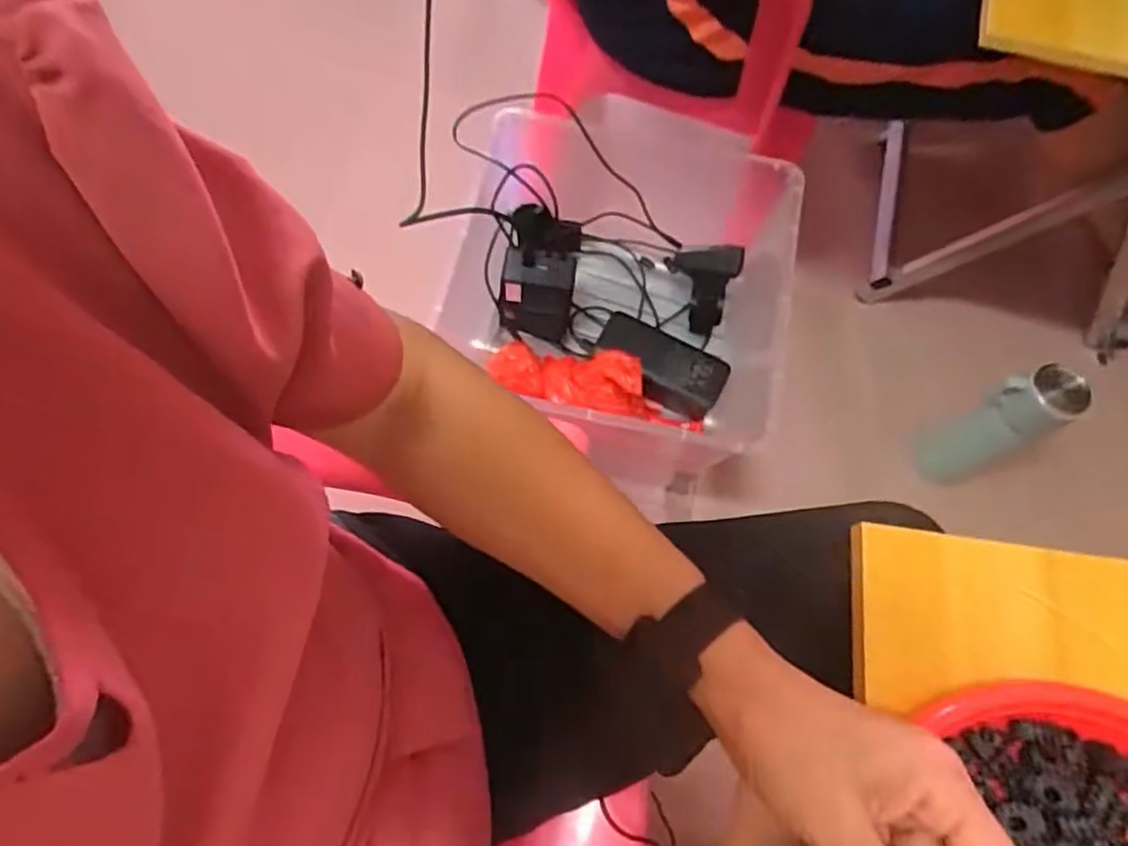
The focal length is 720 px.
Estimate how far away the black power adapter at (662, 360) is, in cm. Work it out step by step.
Opposite edges: (597, 338), (719, 396)
Physical size ≈ 13.6 cm
Size in the image = √((719 - 597)² + (396 - 338)²) = 135 px
Distance from the camera = focal length × physical size / size in the image = 720 × 13.6 / 135 = 72.5 cm
